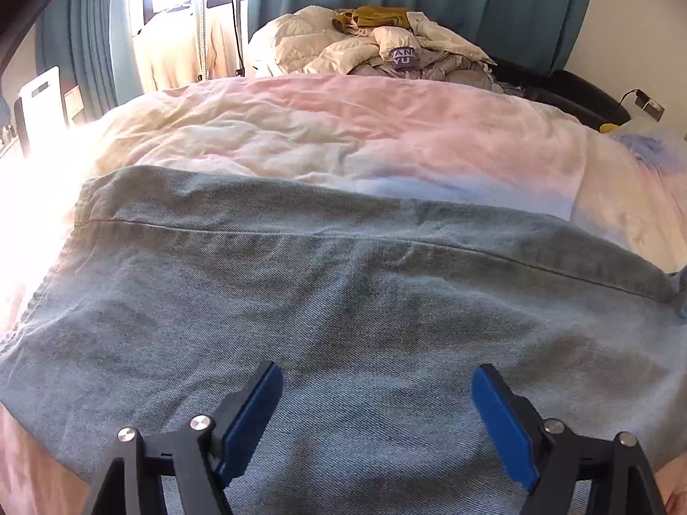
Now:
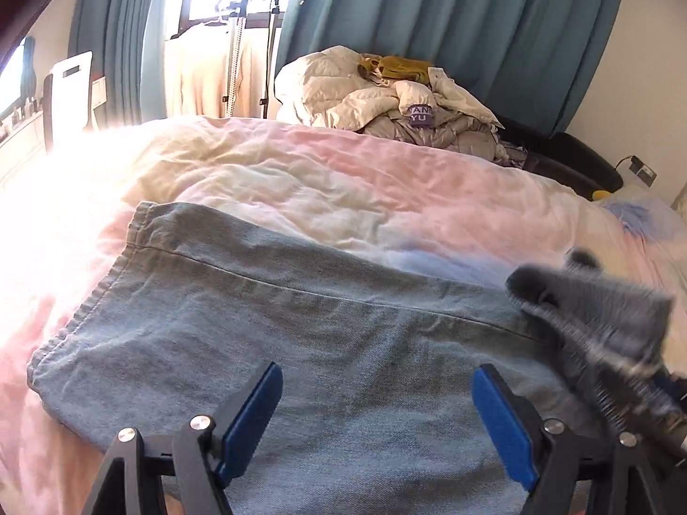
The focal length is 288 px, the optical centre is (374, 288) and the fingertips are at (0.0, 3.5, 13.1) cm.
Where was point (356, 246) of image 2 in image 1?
[316, 179]
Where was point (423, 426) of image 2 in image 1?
[392, 396]
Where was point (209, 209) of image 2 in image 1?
[147, 167]
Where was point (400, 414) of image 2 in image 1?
[361, 380]
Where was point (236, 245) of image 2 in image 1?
[171, 196]
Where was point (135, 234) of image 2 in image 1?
[79, 211]
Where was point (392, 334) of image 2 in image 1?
[346, 271]
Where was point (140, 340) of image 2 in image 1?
[71, 315]
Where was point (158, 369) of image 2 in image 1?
[84, 343]
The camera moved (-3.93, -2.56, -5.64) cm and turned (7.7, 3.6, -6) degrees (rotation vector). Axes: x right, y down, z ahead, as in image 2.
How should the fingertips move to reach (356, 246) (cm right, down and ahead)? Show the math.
Same point in image 1: (316, 179)
Lens distortion: small
Corrected for the turn = (316, 179) rotated by (-7.7, -3.6, 6) degrees = (309, 214)
Disparity in x = 309 - 356 = -47 px
Pixels from centre = 309 - 374 = -65 px
Depth = (focal length · move right - pixels from centre · move ahead) / disparity = (288 · (-3.93) - (-65) · (-5.64)) / (-47) = (-1131.84 - 366.6) / (-47) = -1498.44 / (-47) = 31.9 cm
Right of the camera = (x - centre x) · depth / focal length = (356 - 374) · 31.9 / 288 = -2.0 cm
Down from the camera = (y - centre y) · depth / focal length = (246 - 288) · 31.9 / 288 = -4.7 cm
Offset = (right, down, depth) - fingertips = (-2.0, -4.7, 31.9) - (0.0, 3.5, 13.1) = (-2.0, -8.2, 18.8) cm
Between the fingers? no
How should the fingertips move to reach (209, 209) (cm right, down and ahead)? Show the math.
Same point in image 1: (147, 167)
Lens distortion: too large to triangulate
Depth ≈ 23.0 cm
Right of the camera ≈ -15.4 cm
Down from the camera ≈ -7.3 cm
Offset = (right, down, depth) - fingertips = (-15.4, -7.3, 23.0) - (0.0, 3.5, 13.1) = (-15.4, -10.8, 9.9) cm
Between the fingers? no
